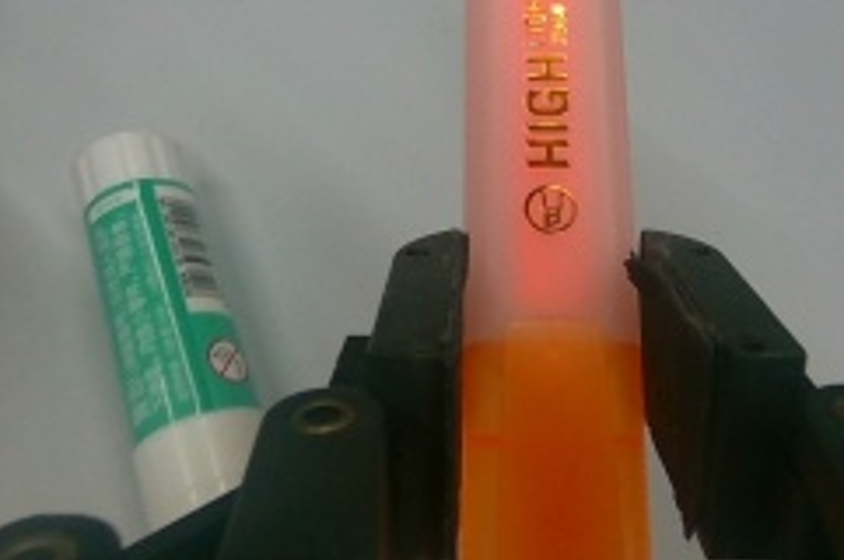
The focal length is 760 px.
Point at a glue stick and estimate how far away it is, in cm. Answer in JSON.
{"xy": [169, 320], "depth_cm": 14.8}
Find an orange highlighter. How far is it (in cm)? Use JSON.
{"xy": [555, 547], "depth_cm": 7.8}
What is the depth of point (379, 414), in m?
0.067
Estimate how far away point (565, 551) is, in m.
0.078
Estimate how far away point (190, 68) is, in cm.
21.0
